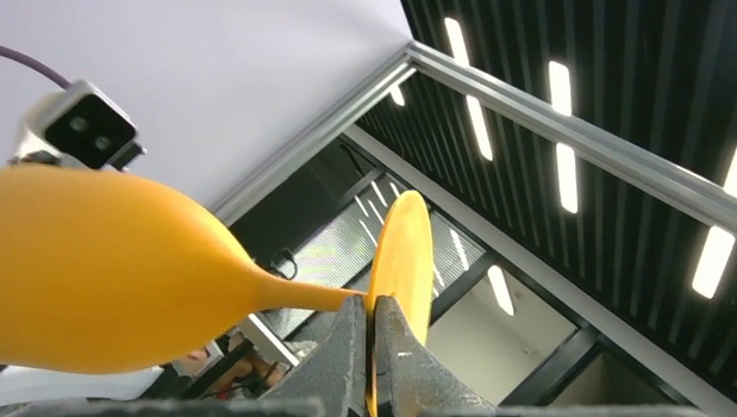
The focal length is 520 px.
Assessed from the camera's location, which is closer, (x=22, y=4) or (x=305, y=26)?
(x=22, y=4)

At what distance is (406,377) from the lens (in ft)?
0.28

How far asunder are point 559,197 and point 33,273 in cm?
349.1

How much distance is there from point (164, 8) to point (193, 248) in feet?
1.88

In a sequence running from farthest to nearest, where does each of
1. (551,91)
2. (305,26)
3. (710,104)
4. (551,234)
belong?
(551,234)
(551,91)
(710,104)
(305,26)

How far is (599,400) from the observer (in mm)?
3748

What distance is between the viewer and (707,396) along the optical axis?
308.9 centimetres

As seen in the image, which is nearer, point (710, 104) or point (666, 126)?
point (710, 104)

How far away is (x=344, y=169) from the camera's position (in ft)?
17.30

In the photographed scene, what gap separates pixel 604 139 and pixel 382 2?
0.40m

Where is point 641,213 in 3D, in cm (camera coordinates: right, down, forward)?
(148.2, 3.0, 274.5)

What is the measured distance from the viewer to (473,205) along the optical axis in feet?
15.02

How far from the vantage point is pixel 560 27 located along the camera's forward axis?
7.480ft

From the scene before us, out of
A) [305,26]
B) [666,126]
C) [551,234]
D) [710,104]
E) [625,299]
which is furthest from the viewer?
[551,234]

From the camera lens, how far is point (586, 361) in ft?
12.14

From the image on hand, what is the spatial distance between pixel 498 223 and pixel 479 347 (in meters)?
1.06

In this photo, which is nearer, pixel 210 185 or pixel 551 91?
pixel 210 185

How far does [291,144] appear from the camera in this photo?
83.9 centimetres

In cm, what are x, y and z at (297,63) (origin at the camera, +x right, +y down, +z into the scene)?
(-10.4, -21.2, 77.3)

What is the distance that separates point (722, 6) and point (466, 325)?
3.15 meters

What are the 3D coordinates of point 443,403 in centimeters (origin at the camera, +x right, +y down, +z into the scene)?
(1.1, 2.9, 7.4)

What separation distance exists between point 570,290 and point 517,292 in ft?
1.63

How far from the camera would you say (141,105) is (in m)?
0.68
